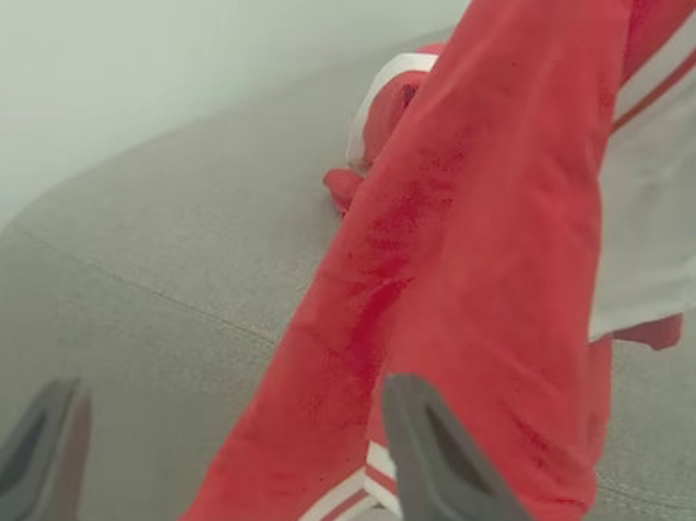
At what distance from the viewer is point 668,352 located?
0.414 meters

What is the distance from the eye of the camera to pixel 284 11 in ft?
3.076

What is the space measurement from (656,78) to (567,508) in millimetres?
111

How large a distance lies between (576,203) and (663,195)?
59 mm

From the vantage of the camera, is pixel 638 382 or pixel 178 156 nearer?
pixel 638 382

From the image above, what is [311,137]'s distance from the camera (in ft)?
2.043

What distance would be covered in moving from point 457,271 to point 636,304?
85mm

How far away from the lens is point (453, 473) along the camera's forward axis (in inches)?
3.39

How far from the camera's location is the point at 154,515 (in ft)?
1.564

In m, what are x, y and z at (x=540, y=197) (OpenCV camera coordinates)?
(0.045, -0.015, 0.184)

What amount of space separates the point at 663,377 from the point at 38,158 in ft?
1.800

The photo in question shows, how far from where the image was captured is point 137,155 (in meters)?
0.599

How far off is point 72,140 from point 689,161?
0.605 meters

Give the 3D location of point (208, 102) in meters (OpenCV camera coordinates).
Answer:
(-0.167, -0.186, 0.868)

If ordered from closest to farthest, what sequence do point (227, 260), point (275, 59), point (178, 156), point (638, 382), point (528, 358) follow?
1. point (528, 358)
2. point (638, 382)
3. point (227, 260)
4. point (178, 156)
5. point (275, 59)

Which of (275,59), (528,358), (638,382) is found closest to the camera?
(528,358)

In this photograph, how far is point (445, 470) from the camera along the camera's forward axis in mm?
86

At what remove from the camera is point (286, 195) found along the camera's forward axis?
1.734 feet

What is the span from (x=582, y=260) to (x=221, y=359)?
0.275m

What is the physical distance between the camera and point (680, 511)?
1.151ft

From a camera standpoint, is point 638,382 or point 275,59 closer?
point 638,382

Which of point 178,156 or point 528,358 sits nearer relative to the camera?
point 528,358

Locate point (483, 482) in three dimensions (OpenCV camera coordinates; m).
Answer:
(0.015, 0.025, 0.085)
